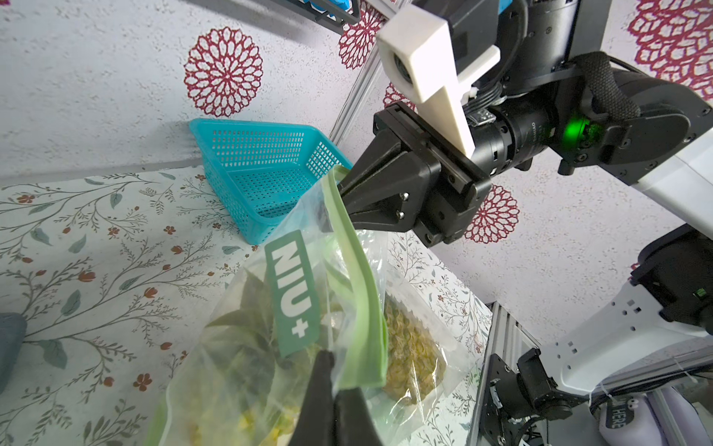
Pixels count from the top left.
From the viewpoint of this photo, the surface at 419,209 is 17.5cm away.
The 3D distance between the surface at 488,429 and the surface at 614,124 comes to 48.9cm.
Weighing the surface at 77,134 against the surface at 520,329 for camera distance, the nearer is the surface at 77,134.
